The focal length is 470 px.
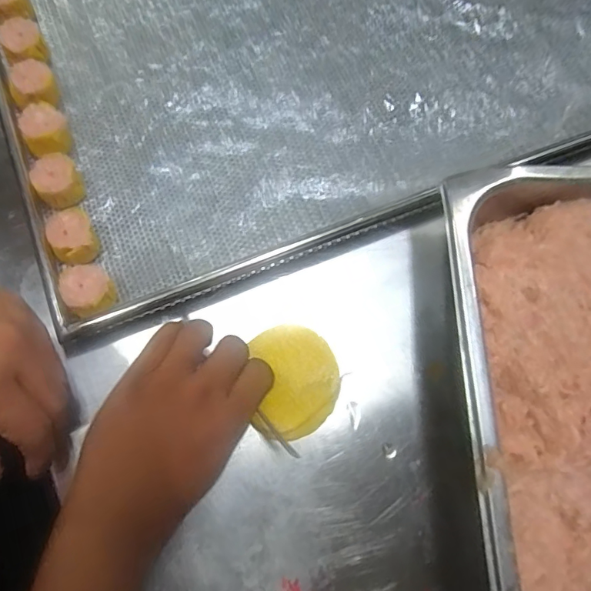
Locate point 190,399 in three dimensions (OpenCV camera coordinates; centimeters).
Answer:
(-6.2, 5.9, 26.6)

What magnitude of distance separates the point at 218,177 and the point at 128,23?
190mm

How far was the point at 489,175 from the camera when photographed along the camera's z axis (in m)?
0.361

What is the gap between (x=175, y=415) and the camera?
259 mm

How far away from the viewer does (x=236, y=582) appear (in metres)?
0.332

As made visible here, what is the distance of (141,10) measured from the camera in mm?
431

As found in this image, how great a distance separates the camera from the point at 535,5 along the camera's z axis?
471 millimetres

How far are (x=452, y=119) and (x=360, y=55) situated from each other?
0.352 feet

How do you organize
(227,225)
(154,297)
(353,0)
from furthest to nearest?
(353,0) → (227,225) → (154,297)

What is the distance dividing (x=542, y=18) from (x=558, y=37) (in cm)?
2.5

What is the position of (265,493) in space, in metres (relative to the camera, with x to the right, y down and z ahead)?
(-0.025, 0.148, 0.359)

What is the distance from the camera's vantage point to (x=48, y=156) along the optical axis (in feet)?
1.154

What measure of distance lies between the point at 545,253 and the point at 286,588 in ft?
0.978

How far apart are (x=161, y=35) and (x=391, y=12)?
0.226 meters

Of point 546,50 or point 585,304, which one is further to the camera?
point 546,50

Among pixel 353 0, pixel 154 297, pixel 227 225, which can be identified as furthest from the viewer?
pixel 353 0

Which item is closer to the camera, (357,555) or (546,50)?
(357,555)

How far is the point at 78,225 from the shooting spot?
1.115 ft

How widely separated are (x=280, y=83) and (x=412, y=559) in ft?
1.314

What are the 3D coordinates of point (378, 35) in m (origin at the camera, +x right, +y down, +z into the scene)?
(0.078, -0.254, 0.450)

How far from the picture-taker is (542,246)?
355mm

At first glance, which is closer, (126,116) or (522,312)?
(522,312)

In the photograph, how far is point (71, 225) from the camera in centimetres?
33.9
